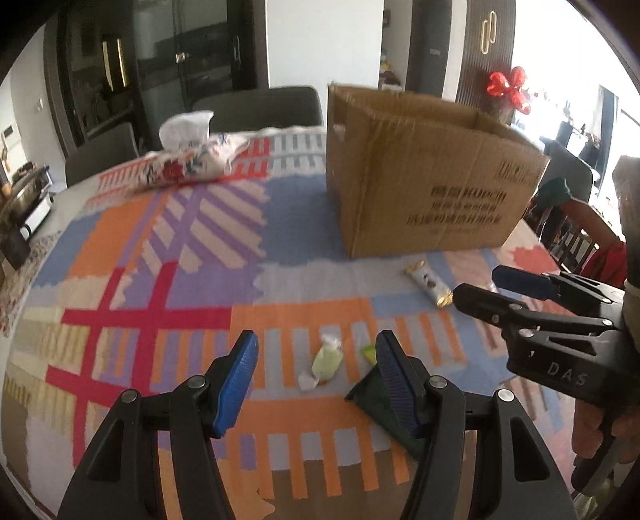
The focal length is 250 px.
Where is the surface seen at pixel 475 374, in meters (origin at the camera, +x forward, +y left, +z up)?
(0.171, -0.140, -0.091)

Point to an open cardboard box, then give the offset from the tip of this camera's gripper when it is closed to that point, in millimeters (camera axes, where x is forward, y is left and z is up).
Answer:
[424,176], offset (47, -89, 113)

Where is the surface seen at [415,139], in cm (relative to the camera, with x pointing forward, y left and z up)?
(15.0, -7.2, 9.7)

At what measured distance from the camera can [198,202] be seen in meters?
0.33

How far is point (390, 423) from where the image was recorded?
143 mm

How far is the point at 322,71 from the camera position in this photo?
0.98m

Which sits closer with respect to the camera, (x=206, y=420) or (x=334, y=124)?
(x=206, y=420)

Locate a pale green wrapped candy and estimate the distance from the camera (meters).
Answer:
(326, 362), 0.182 meters

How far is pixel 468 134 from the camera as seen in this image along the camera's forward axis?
5.70 inches

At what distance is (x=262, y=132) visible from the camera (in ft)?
1.74

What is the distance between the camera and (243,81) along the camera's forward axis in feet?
3.35

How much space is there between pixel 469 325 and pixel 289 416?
0.599 ft

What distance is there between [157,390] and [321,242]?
0.740ft

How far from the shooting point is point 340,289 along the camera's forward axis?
23.1cm

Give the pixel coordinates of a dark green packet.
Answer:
(372, 390)

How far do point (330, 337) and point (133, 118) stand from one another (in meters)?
2.64

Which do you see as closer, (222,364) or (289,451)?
(222,364)

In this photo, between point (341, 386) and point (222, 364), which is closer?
point (222, 364)

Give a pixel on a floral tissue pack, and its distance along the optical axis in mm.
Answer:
(192, 160), 337 mm

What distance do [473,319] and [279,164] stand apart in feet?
1.26

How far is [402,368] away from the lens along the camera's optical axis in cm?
8.2
